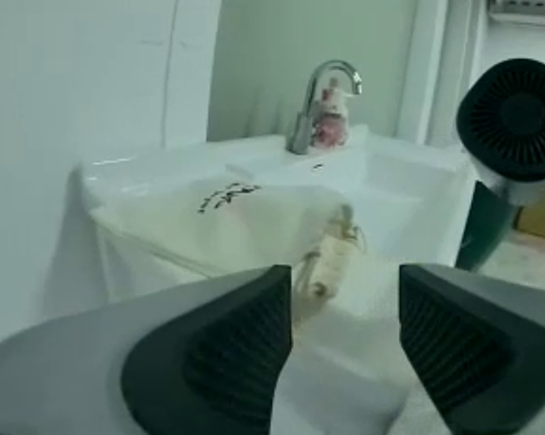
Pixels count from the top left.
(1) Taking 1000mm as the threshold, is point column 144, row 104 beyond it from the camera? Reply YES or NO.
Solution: NO.
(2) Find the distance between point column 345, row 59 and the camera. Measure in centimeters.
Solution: 107.6cm, roughly.
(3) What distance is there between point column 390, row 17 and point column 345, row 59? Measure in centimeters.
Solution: Roughly 53.7cm in a straight line.
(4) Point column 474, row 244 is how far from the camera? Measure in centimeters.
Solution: About 132.7cm.
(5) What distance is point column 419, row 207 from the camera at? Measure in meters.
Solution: Its depth is about 0.786m.
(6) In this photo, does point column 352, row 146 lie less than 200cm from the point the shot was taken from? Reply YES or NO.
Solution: YES.
